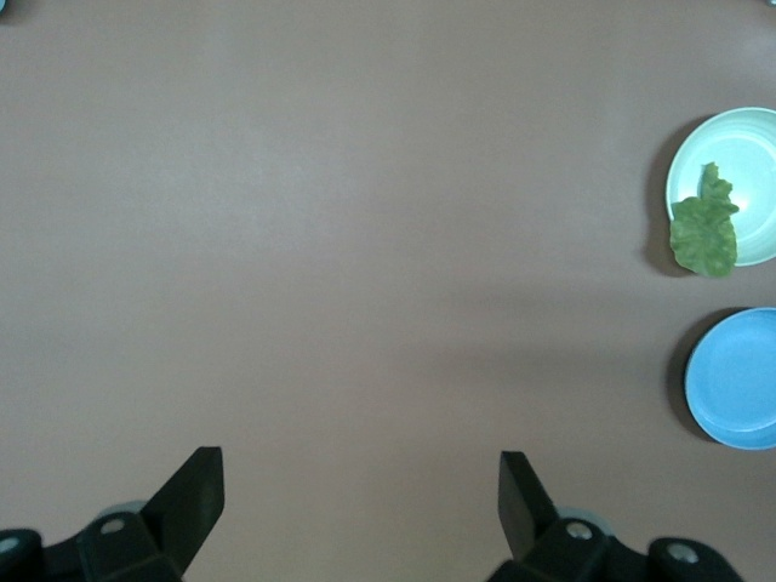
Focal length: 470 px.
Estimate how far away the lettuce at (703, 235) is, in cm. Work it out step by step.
Physical span: about 14.7 cm
Edges: (702, 274), (707, 164)
Apparent span = sqrt((707 - 702)^2 + (274 - 164)^2) = 110 px
Depth = focal length * physical span / apparent span = 470 * 14.7 / 110 = 62.8 cm
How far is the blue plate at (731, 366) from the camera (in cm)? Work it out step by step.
Physical span: about 18.0 cm
Edges: (730, 317), (730, 445)
Apparent span = 445 - 317 = 128 px
Depth = focal length * physical span / apparent span = 470 * 18.0 / 128 = 66.1 cm
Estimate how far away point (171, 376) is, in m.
0.647
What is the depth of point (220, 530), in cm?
67.6
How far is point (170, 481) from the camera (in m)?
0.125
